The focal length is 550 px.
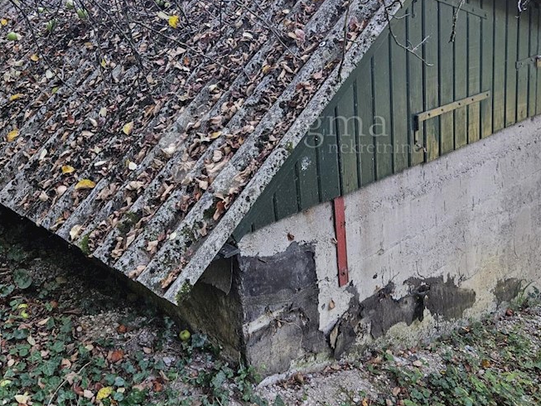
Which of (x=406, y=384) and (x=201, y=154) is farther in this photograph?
(x=406, y=384)

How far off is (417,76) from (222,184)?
7.66 feet

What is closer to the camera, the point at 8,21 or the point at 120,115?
the point at 120,115

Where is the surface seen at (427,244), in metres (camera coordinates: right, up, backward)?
(1.60, -0.41, -5.64)

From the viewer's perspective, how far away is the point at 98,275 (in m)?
5.18

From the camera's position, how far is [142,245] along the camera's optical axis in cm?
338

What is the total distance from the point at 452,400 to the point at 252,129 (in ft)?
10.2

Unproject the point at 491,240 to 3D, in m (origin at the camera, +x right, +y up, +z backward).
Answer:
(2.61, -0.43, -6.52)

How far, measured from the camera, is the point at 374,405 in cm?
463

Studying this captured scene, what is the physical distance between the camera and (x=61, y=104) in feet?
16.7

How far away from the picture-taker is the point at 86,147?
440 centimetres

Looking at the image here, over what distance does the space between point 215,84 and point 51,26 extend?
4.14 feet

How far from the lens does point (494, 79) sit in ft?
18.8

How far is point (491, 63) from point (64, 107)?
4.26 m

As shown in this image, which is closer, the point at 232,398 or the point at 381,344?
the point at 232,398

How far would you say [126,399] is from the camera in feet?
13.1

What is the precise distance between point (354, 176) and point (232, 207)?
1612 mm

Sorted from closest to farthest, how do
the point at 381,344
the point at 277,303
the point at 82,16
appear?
1. the point at 82,16
2. the point at 277,303
3. the point at 381,344

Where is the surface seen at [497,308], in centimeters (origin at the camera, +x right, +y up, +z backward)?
(283, -130, -696)

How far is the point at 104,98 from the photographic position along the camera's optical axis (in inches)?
190

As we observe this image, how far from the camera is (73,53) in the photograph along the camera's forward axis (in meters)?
5.74

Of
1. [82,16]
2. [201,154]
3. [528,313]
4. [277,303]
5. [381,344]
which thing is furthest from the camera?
[528,313]

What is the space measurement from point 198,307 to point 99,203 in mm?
1238
